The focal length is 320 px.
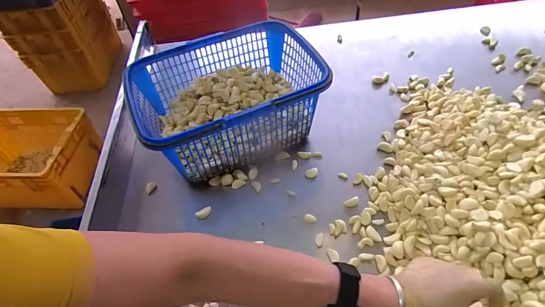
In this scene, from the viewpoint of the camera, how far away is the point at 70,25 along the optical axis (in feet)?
6.787

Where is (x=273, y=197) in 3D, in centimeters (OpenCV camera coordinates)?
(0.3, 8.0, 58.9)

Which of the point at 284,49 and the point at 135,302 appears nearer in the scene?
the point at 135,302

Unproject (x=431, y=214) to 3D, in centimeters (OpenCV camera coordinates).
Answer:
(24.6, 9.4, 50.1)

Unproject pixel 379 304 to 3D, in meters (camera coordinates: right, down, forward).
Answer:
(0.115, 0.163, 0.351)

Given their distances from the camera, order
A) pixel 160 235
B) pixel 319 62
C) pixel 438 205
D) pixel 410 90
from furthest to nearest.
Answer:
pixel 410 90, pixel 319 62, pixel 438 205, pixel 160 235

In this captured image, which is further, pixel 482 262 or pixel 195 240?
pixel 482 262

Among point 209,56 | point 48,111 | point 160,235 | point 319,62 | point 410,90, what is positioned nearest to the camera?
point 160,235

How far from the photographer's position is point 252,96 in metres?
0.655

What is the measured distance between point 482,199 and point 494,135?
127 mm

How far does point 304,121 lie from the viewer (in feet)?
2.041

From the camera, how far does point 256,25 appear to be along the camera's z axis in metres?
0.663

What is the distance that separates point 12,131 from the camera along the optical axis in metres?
1.749

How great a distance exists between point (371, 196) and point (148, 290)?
1.331 ft

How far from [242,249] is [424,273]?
8.62 inches

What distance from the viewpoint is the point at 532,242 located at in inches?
16.28

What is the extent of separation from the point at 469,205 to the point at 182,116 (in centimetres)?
52.6

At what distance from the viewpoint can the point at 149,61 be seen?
2.035 ft

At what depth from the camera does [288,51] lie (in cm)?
67.4

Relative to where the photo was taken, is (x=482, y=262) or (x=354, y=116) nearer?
(x=482, y=262)

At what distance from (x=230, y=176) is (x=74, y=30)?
2052 millimetres

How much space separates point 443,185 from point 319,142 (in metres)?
0.237

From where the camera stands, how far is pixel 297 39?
25.39 inches
